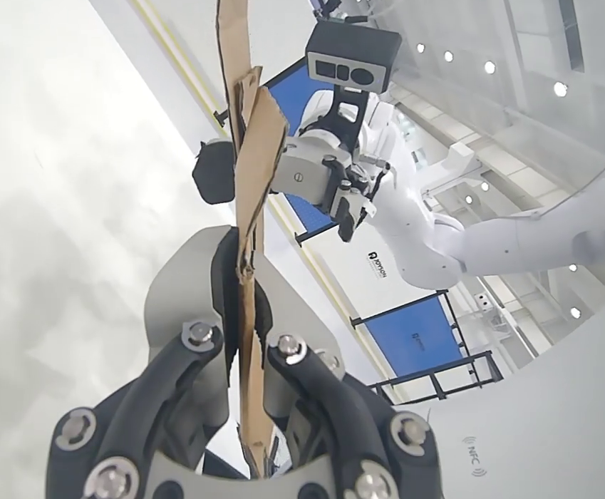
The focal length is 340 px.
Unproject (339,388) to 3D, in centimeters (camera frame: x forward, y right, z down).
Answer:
(8.1, 0.9, 3.2)

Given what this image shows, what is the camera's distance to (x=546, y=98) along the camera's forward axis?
5464 mm

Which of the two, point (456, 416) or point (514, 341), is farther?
point (514, 341)

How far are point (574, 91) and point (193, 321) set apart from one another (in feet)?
21.307

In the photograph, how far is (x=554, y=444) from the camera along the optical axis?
1.037 ft

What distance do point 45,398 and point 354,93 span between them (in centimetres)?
35.7

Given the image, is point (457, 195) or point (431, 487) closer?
point (431, 487)

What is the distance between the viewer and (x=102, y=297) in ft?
0.930

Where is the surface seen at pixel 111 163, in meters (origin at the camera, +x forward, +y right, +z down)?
(0.375, -0.226, -0.104)

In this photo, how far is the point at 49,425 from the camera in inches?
7.64

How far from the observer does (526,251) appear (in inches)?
21.13

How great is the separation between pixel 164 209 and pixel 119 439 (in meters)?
0.429

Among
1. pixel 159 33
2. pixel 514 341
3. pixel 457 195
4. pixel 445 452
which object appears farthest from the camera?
pixel 457 195

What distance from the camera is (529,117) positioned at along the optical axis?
5902 mm

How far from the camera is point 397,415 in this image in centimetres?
7.7

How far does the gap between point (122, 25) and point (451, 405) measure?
263.1cm

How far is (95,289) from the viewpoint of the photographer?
0.279 m
